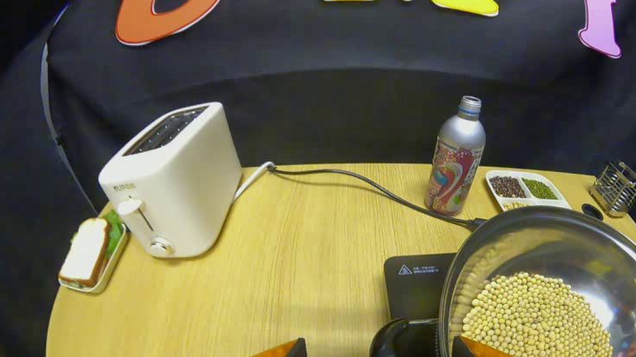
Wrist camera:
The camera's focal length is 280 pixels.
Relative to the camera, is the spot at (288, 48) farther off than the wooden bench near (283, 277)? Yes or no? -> yes
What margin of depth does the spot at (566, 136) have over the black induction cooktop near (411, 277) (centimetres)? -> 26.1 centimeters
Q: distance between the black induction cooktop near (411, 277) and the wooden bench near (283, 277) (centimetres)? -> 14.8 centimeters
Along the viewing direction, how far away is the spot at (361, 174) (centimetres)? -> 45.8 centimeters
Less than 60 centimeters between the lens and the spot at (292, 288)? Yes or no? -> yes
